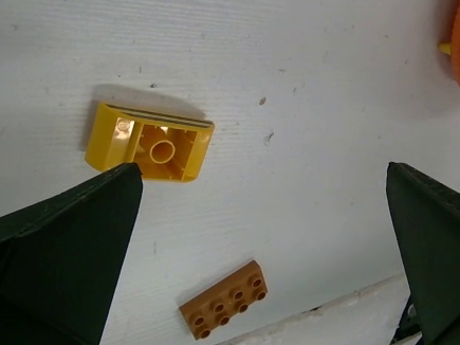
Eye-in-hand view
Quick question, how long is the orange-brown lego at (222, 299)?

6.2 centimetres

Now find how far the orange-brown lego at (222, 299) is from the yellow lego at (150, 145).

15.0 centimetres

